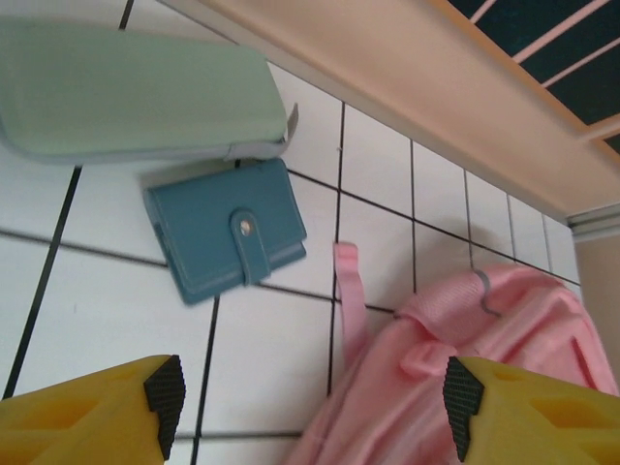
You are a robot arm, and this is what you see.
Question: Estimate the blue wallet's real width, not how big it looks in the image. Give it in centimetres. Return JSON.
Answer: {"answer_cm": 10.3}

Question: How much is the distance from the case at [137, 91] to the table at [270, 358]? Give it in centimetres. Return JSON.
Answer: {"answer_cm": 19.2}

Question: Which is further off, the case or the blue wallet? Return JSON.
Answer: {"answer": "blue wallet"}

